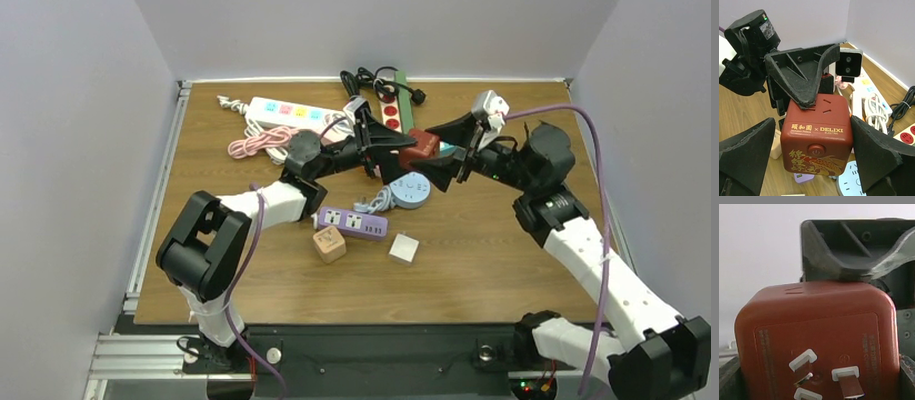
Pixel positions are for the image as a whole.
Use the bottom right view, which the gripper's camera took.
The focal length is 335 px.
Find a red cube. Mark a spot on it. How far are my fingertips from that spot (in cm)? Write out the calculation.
Where the fingertips would meet: pixel (825, 359), depth ≈ 14.9 cm
Red cube: pixel (820, 361), depth ≈ 12.0 cm
Ahead = object depth - fingertip depth = 12.0 - 14.9 = -2.9 cm
Right of the fingertips ≈ -0.1 cm
Down from the fingertips ≈ -0.3 cm
Straight-line distance = √(ahead² + right² + down²) = √((-2.9)² + (-0.1)² + (-0.3)²) = 2.9 cm
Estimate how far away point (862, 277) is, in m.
0.143
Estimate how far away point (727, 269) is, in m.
0.729
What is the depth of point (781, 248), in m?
0.729
